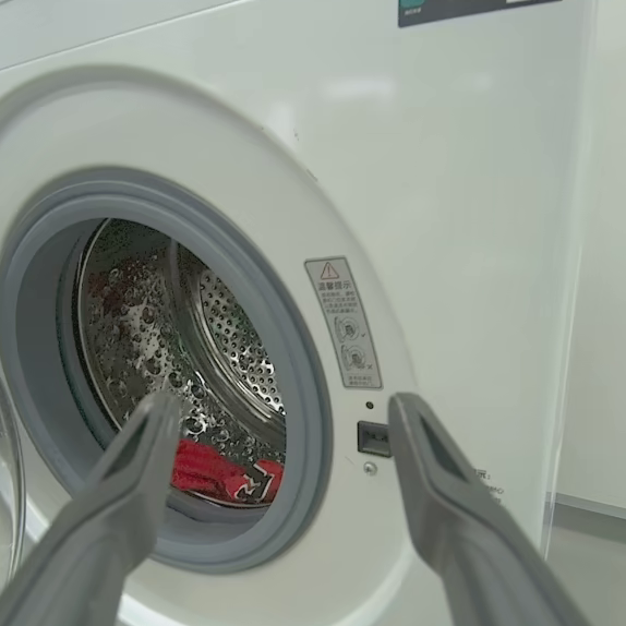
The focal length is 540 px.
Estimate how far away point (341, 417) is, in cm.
31.9
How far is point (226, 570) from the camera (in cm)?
42.5
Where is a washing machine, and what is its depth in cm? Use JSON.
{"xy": [437, 185], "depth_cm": 23.1}
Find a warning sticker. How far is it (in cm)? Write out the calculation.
Pixel: (345, 323)
Edges: (325, 258), (367, 388)
Size in the image = sqrt((367 - 325)**2 + (388 - 258)**2) = 137 px
Real size ~ 7.6 cm
Depth = focal length * real size / size in the image = 540 * 7.6 / 137 = 30.0 cm
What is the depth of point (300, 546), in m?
0.38
